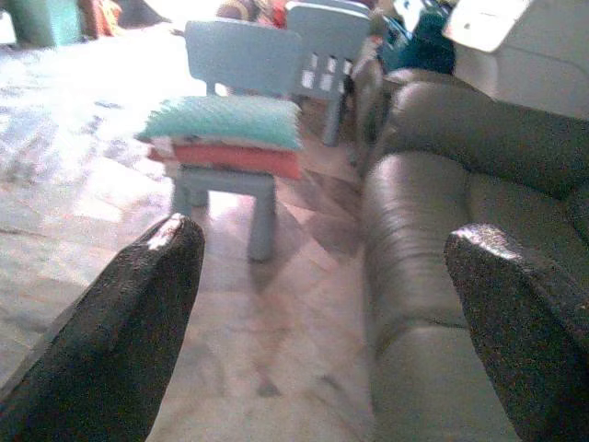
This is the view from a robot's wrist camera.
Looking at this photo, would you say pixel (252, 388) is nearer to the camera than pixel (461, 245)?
no
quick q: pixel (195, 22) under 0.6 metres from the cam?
no
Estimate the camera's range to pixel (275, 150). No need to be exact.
1.06 metres
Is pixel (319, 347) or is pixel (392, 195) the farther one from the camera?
pixel (319, 347)
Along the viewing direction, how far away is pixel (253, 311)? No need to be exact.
1.09 metres
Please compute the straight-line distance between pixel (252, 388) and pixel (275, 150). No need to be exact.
0.63 metres
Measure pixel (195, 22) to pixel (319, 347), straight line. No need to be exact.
1.02 metres
